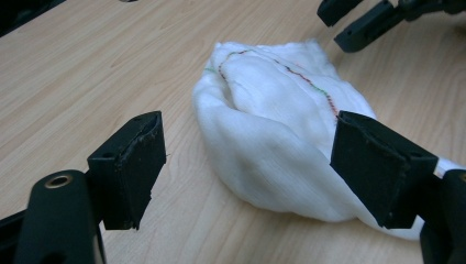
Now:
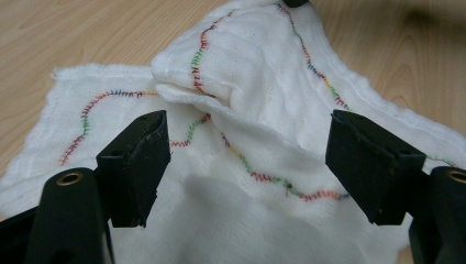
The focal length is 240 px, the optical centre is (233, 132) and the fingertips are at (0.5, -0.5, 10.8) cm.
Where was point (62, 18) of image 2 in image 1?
[186, 20]
